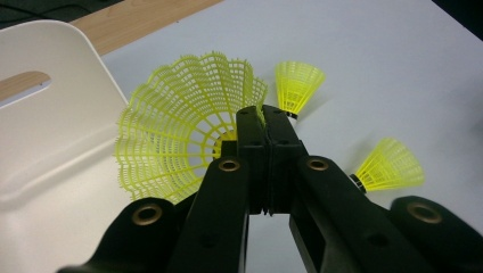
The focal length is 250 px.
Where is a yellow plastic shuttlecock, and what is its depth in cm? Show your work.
Pixel: (299, 76)
Opposite edges: (275, 77), (308, 98)
Apparent size = √((308 − 275)² + (98 − 77)²) = 39 px
Real size ≈ 4.8 cm
Depth = focal length × real size / apparent size = 250 × 4.8 / 39 = 30.8 cm
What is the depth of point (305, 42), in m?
0.378
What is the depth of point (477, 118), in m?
0.356
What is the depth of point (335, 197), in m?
0.064
